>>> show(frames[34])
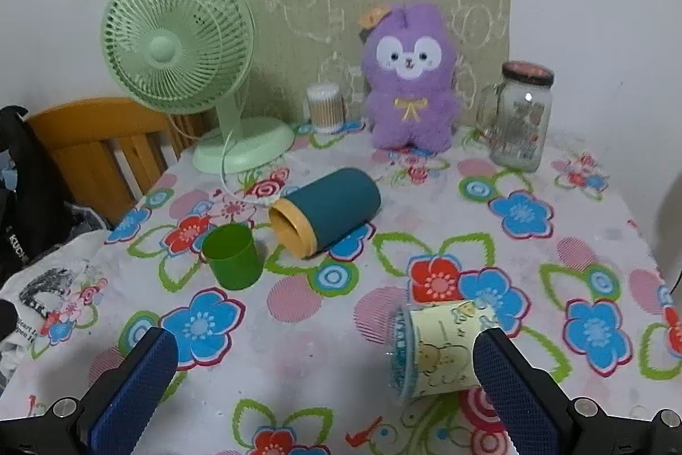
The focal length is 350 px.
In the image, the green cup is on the left.
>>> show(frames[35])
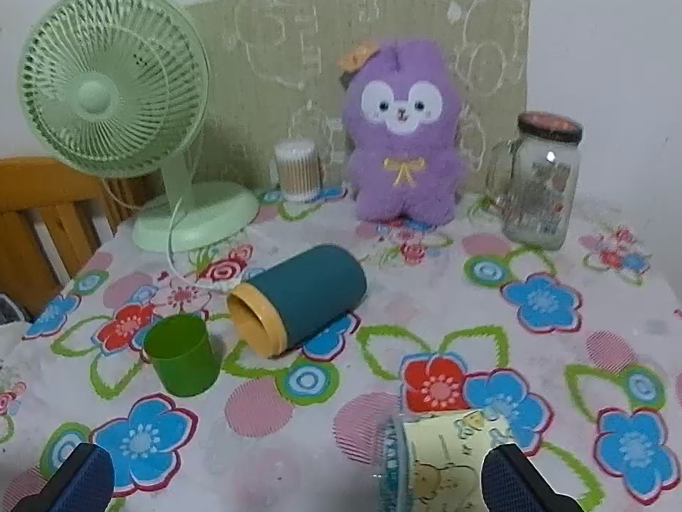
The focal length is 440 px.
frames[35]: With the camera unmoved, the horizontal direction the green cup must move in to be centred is right.
